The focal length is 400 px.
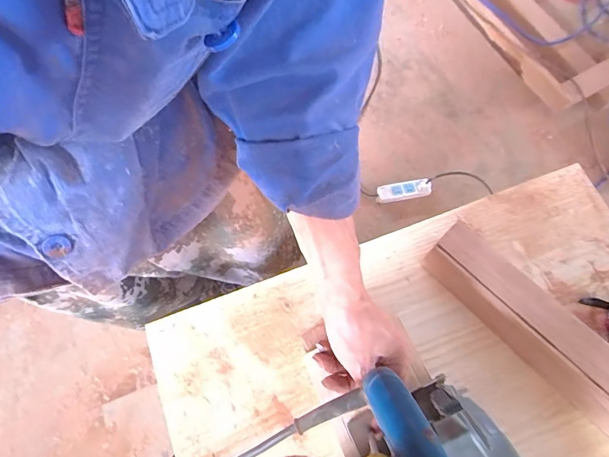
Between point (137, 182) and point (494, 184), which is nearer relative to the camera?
point (137, 182)

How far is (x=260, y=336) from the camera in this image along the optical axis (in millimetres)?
494

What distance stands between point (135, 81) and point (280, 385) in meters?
0.391

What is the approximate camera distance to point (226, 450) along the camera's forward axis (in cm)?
45.4

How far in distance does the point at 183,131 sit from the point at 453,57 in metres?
1.377

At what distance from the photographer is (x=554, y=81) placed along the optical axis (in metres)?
1.306

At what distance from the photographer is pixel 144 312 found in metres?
0.559

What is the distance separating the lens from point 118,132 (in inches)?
9.57

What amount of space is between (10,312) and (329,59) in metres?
1.408

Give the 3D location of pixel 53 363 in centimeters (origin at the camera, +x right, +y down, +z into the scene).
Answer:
(-74.4, 39.9, 118.1)

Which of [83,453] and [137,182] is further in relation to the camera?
[83,453]

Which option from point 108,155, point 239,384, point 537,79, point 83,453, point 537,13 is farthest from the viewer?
point 537,13

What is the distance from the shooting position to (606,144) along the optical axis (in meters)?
1.319

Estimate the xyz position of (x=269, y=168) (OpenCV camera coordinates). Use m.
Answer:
(-0.027, -0.046, 0.302)

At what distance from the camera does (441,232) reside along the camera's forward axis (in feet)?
1.748

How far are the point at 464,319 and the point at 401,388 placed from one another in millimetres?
239

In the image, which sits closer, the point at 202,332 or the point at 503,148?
the point at 202,332

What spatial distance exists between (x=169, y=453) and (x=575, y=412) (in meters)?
0.987

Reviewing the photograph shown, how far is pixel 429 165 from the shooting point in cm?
135.0

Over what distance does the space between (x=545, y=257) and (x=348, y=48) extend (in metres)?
0.426

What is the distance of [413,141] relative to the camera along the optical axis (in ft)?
4.525

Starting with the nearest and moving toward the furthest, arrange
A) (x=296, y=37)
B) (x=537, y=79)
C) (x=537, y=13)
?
1. (x=296, y=37)
2. (x=537, y=79)
3. (x=537, y=13)

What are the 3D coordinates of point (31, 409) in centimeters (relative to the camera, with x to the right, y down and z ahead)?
(-77.1, 51.0, 112.8)
